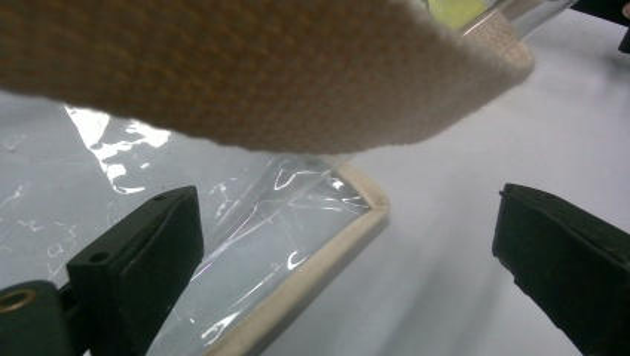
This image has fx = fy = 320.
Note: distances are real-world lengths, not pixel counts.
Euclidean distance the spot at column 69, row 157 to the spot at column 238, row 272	12.0 centimetres
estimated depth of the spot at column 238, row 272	14.6 centimetres
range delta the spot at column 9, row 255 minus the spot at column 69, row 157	-3.9 centimetres
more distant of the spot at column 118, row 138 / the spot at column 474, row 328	the spot at column 118, row 138
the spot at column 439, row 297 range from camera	15.1 centimetres
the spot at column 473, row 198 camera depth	19.6 centimetres
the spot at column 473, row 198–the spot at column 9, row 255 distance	23.7 centimetres
